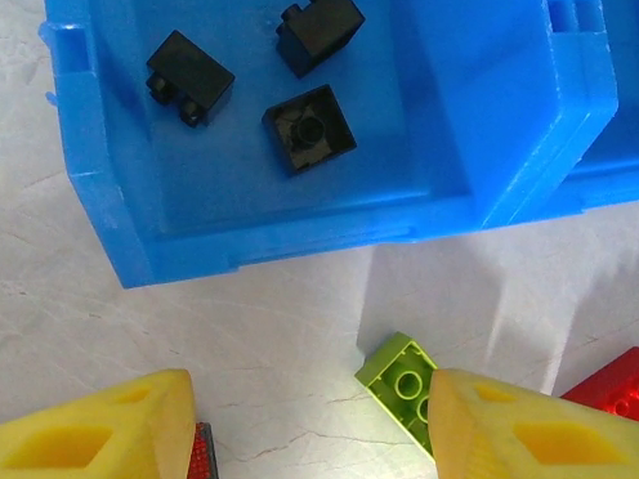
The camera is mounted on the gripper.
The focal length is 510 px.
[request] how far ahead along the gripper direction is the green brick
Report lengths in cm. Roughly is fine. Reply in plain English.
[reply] About 11 centimeters, forward only.
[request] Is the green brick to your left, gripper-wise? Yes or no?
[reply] No
